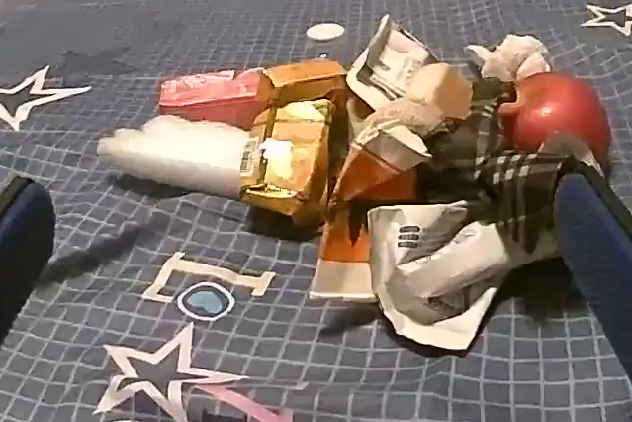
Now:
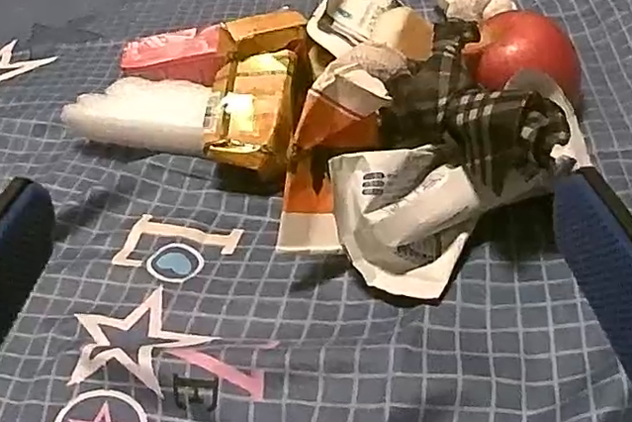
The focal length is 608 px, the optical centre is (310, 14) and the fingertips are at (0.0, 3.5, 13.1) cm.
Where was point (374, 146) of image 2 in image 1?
[410, 200]
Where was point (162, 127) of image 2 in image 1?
[198, 167]
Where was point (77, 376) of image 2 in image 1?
[104, 406]
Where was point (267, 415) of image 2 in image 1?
out of view
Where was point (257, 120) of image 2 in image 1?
[295, 167]
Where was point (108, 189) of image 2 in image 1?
[140, 224]
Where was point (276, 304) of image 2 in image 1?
[305, 347]
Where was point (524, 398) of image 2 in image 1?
out of view
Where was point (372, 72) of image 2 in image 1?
[411, 128]
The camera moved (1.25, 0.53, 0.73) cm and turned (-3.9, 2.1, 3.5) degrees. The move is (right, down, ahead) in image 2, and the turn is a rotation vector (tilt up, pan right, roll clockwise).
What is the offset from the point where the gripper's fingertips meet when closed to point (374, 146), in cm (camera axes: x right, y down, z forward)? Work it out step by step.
In image 1: (410, 200)
Lens distortion: too large to triangulate
Estimated depth ≈ 27.7 cm
Right of the camera ≈ 3.0 cm
Down from the camera ≈ 6.2 cm
Offset = (right, down, depth) − fingertips = (3.0, 6.2, 27.7) − (0.0, 3.5, 13.1) = (3.0, 2.7, 14.6) cm
If I closed now, would that point be between the fingertips? no
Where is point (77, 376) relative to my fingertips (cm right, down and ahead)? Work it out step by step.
In image 1: (104, 406)
Lens distortion: too large to triangulate
Estimated depth ≈ 21.2 cm
Right of the camera ≈ -9.9 cm
Down from the camera ≈ 15.5 cm
Offset = (right, down, depth) − fingertips = (-9.9, 15.5, 21.2) − (0.0, 3.5, 13.1) = (-9.9, 12.0, 8.1) cm
If I closed now, would that point be between the fingertips? no
